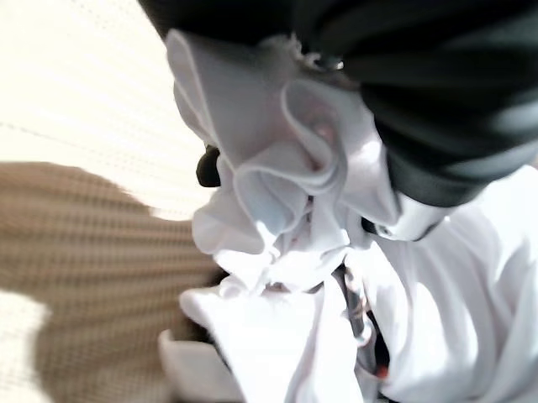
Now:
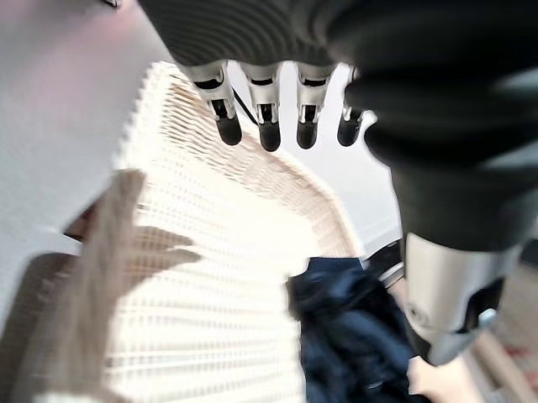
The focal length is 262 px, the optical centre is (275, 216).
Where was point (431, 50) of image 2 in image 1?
on the gripper
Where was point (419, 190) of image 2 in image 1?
on the gripper
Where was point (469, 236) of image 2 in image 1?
on the gripper
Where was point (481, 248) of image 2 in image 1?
on the gripper
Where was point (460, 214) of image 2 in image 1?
on the gripper
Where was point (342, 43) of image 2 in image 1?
on the gripper
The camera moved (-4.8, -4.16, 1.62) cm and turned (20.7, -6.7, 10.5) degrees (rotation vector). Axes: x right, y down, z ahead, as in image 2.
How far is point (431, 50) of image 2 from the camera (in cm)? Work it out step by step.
Same point in image 1: it moves with the camera, so can't triangulate
Depth ≈ 4.9 cm
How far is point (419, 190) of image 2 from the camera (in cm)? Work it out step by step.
Same point in image 1: it moves with the camera, so can't triangulate
Depth ≈ 6.4 cm
